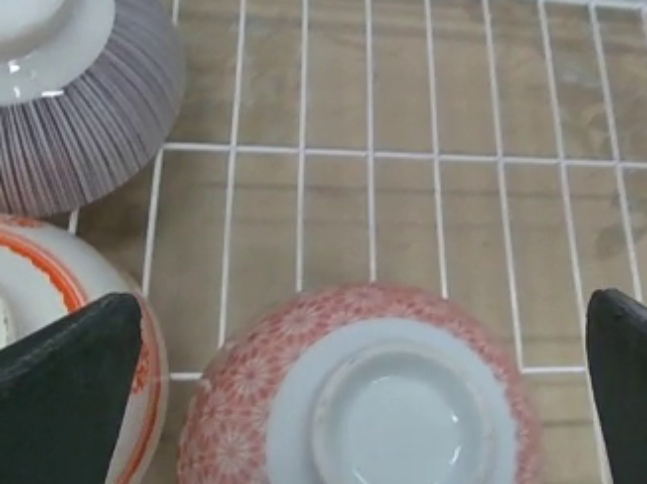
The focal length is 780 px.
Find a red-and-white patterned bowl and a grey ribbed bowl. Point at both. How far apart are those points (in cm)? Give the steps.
Red-and-white patterned bowl: pixel (362, 459), depth ≈ 19.9 cm
Grey ribbed bowl: pixel (40, 157), depth ≈ 23.9 cm
Gap across the image ≈ 12.9 cm
Depth gap = 23.9 − 19.9 = 4.0 cm
Distance = √(gap across the image² + depth gap²) = √(12.9² + 4.0²) = 13.5 cm
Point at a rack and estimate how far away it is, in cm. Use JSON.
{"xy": [423, 143], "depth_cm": 35.9}
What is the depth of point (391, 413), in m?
0.21
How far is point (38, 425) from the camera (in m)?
0.11
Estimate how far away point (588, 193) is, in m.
0.37
